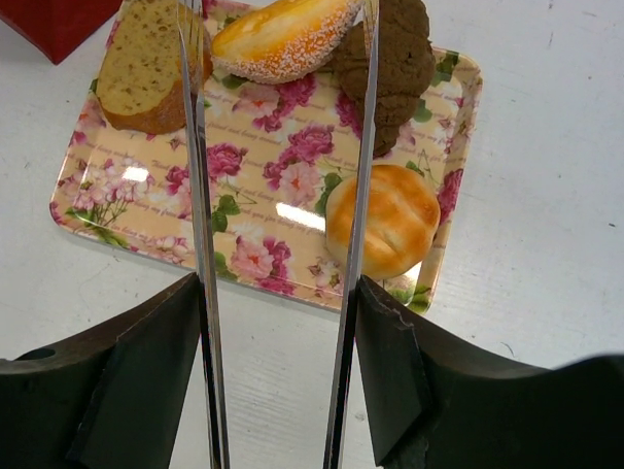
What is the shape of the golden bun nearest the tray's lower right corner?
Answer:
Round
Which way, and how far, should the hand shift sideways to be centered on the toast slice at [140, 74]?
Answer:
Roughly 114 mm left for the toast slice at [140, 74].
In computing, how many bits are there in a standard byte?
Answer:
Eight bits
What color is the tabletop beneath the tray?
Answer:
White
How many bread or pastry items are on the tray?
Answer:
Four
